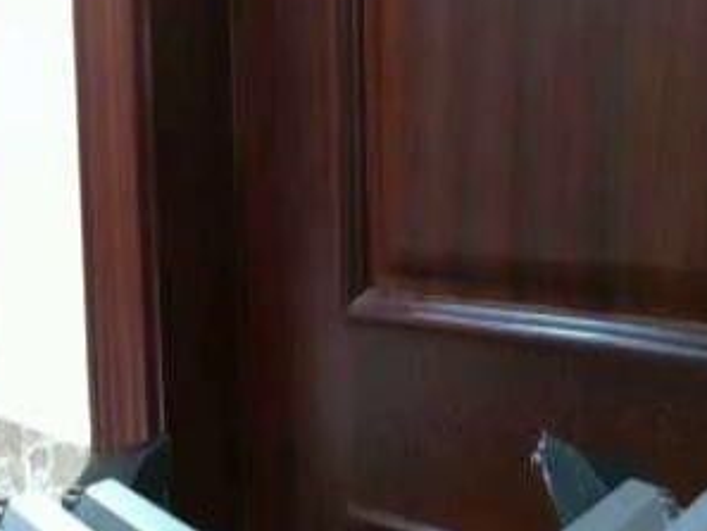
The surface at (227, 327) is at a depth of 71.3 centimeters.
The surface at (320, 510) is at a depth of 69.4 centimeters.
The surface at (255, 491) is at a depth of 72.9 centimeters.
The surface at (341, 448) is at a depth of 67.7 centimeters.
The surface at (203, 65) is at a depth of 67.3 centimeters.
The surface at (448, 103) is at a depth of 59.3 centimeters.
